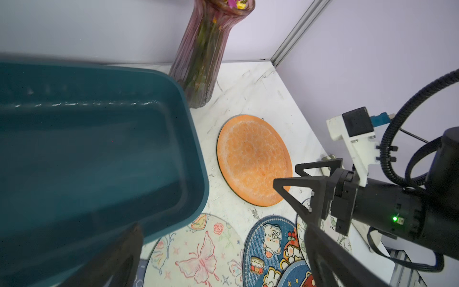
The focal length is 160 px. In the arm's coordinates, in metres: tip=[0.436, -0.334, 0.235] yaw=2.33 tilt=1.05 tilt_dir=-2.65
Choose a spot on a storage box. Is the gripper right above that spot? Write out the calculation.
Storage box: at (99, 149)
Going straight down, the gripper lands at: (174, 238)
Gap right in the image ≈ -0.137 m
Gap up in the image ≈ 0.117 m
Image right, in the arm's axes = (cos(yaw), sin(yaw)) = (cos(2.33), sin(2.33)) = (-0.688, 0.725)
Image up, in the arm's axes = (-sin(yaw), cos(yaw)) = (-0.725, -0.688)
Move = gap right × image right + gap up × image up = -0.137 × (-0.688, 0.725) + 0.117 × (-0.725, -0.688) = (0.009, -0.180) m
Target = tip + move = (0.436, -0.334) + (0.009, -0.180) = (0.445, -0.514) m
Distance to move = √(0.009² + (-0.180)²) = 0.180 m
Lined up (within 0.02 m)? 0.180 ≥ 0.02, so no
